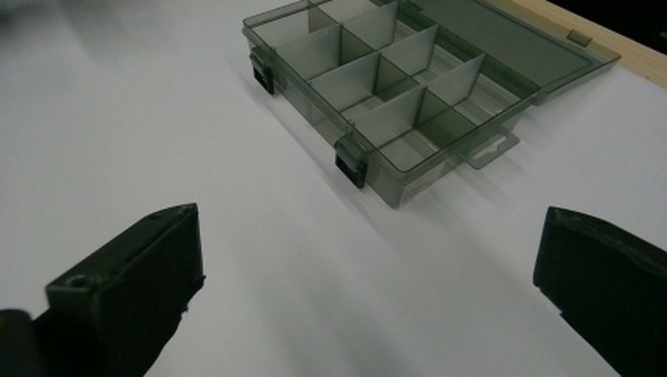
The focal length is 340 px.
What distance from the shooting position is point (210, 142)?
0.260 metres

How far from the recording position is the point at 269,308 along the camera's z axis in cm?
18.9

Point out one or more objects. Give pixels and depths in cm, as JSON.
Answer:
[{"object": "box", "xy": [409, 87], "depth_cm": 24.4}]

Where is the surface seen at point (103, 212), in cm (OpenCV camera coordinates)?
(-15.3, 1.6, 22.6)

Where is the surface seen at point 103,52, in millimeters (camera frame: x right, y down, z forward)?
(-223, -132, 329)

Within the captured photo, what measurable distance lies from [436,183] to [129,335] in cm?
20.9

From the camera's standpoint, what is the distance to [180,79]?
30.4 cm

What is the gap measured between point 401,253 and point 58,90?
32.2 cm

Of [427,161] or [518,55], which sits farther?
[518,55]

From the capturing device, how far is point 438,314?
18.6 centimetres

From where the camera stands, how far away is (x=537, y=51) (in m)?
0.317

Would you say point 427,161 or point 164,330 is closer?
point 164,330

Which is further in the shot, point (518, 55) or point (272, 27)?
point (518, 55)

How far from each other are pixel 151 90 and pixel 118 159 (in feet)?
0.255

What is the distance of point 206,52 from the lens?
12.90 inches

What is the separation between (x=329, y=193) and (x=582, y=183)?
176 mm

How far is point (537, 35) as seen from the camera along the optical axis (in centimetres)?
33.0

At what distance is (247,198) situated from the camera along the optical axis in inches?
9.08
